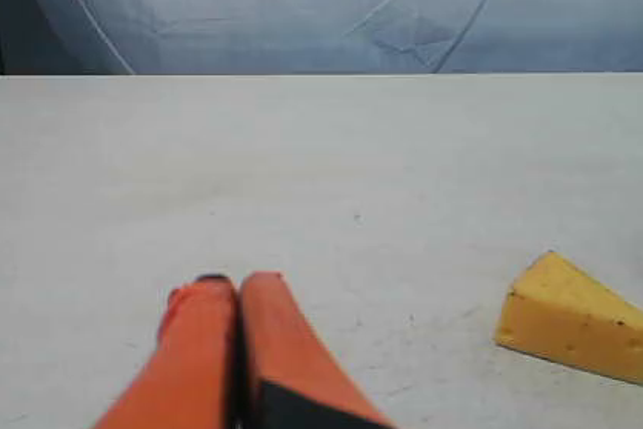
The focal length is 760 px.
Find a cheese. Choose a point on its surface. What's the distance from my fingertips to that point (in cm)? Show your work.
Where the fingertips would meet: at (238, 333), depth ≈ 12.0 cm
Cheese: at (577, 317), depth ≈ 35.6 cm
Ahead = object depth − fingertip depth = 35.6 − 12.0 = 23.6 cm
Right of the fingertips ≈ 16.1 cm
Down from the fingertips ≈ 5.5 cm
Total distance = √(ahead² + right² + down²) = √(23.6² + 16.1² + 5.5²) = 29.1 cm
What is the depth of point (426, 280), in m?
0.42
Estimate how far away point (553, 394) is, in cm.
35.2
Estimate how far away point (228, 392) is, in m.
0.09
